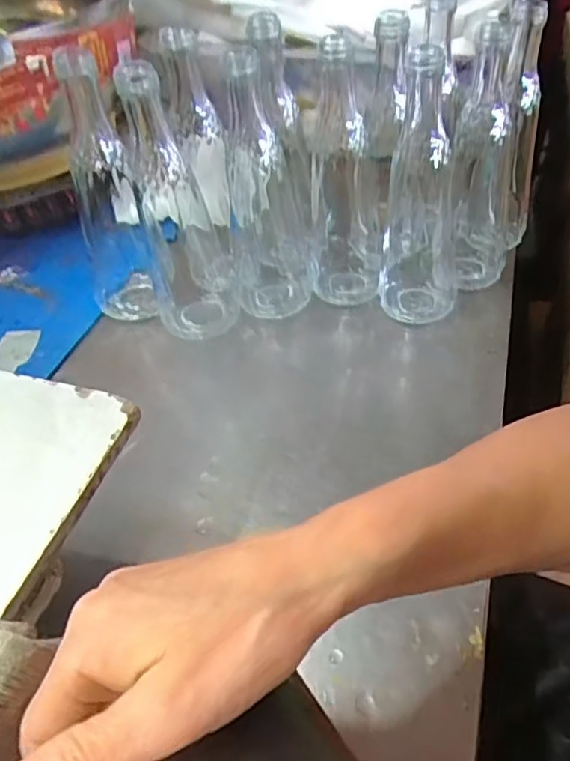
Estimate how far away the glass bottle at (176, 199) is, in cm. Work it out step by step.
Edges: (148, 61), (205, 339)
True size ≈ 22.1 cm
Size in the image = sqrt((205 - 148)^2 + (339 - 61)^2) = 284 px
Focal length ≈ 600 px
Depth = focal length * true size / size in the image = 600 * 22.1 / 284 = 46.7 cm
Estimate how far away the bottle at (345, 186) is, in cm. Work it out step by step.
Edges: (343, 37), (341, 307)
True size ≈ 22.5 cm
Size in the image = sqrt((343 - 341)^2 + (307 - 37)^2) = 270 px
Depth = focal length * true size / size in the image = 600 * 22.5 / 270 = 50.0 cm
